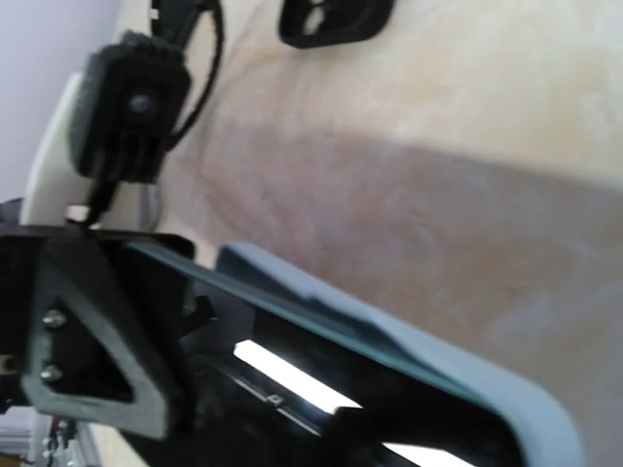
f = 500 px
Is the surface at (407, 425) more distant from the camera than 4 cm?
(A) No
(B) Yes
B
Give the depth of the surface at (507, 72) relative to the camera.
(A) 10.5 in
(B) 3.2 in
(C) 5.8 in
C
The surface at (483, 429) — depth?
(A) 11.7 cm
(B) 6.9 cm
B
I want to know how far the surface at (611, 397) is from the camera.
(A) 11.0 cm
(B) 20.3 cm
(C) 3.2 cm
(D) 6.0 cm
A
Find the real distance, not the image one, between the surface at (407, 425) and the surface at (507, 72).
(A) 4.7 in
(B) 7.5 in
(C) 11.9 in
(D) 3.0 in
A
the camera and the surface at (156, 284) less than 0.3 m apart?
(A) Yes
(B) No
A
